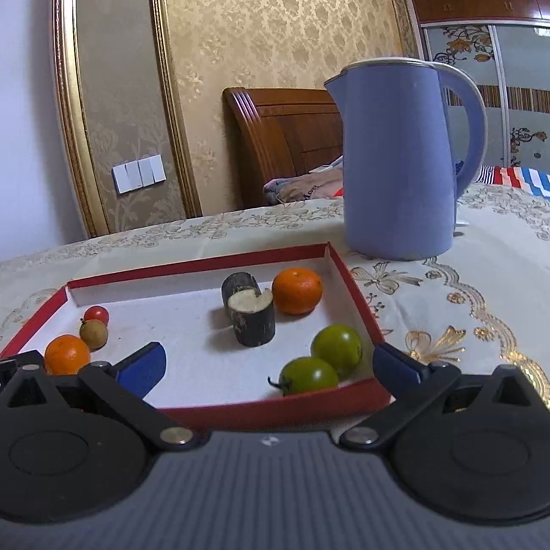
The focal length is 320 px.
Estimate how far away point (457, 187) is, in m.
0.350
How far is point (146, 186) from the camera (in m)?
0.971
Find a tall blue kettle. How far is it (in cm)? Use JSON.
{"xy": [403, 188], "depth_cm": 31.9}
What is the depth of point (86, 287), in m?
0.333
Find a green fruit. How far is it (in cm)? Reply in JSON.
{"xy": [337, 344], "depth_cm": 19.3}
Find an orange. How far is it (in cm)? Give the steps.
Position in the image: (298, 287)
Edges: (297, 267), (297, 314)
Size in the image = 314 - 267 = 47 px
True size: about 4.1 cm
Depth = focal length * true size / size in the image = 320 * 4.1 / 47 = 27.9 cm
